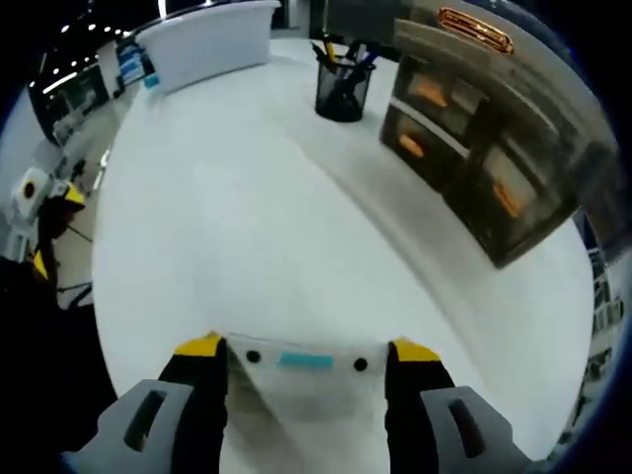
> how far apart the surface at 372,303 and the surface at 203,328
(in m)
approx. 0.132 metres
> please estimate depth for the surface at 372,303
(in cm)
approx. 15.3 centimetres
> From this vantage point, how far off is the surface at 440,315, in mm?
approx. 148 millimetres
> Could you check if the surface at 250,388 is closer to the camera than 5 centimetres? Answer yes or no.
no
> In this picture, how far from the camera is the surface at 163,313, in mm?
approx. 137 millimetres
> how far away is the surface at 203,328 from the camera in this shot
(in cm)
approx. 13.6 centimetres
